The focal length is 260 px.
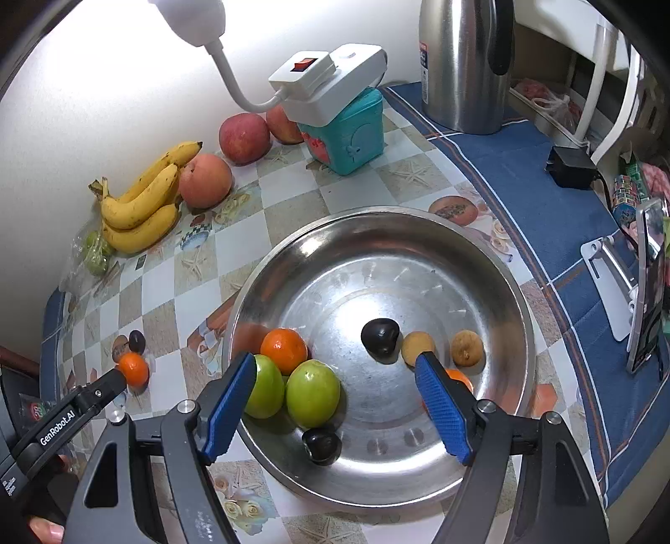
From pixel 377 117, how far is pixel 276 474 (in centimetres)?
32.9

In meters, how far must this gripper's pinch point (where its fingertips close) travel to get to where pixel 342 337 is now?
0.077

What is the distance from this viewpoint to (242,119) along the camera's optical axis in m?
0.279

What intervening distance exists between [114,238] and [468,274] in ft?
1.544

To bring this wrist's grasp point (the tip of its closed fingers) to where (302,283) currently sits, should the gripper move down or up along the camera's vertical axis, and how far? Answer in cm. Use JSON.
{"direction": "up", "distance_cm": 4.0}

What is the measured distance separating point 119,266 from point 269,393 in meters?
0.377

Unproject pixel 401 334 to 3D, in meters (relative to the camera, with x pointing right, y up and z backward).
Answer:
(0.054, -0.037, -0.197)

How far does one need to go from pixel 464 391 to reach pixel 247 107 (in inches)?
8.07

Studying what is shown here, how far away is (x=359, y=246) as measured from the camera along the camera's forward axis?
8.71 inches

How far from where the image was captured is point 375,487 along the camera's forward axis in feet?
0.464

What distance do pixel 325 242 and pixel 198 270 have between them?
0.514 ft

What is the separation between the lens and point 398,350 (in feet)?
0.632

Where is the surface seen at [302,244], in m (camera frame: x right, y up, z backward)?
(-0.026, 0.036, -0.213)

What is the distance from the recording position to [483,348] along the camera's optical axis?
173 mm

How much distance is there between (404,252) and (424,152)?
148mm

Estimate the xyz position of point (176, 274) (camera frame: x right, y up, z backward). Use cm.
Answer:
(-19.2, 1.6, -27.2)

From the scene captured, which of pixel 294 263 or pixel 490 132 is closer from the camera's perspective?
pixel 294 263

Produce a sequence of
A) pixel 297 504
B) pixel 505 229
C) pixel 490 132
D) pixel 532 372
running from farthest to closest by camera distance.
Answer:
pixel 490 132 > pixel 505 229 > pixel 297 504 > pixel 532 372

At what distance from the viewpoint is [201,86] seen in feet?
0.851

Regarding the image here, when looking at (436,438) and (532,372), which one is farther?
(436,438)

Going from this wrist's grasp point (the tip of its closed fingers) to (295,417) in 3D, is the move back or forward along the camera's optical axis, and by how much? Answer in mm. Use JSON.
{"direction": "forward", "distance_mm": 34}

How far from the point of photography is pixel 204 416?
6.6cm

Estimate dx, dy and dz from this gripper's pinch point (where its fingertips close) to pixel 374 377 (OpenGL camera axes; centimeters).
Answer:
(3.1, -3.3, -6.0)

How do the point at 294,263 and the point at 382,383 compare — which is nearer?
the point at 382,383

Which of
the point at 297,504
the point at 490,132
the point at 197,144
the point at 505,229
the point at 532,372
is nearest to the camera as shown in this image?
the point at 532,372

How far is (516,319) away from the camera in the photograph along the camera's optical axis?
0.152 meters

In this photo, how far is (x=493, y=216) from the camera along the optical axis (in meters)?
0.211
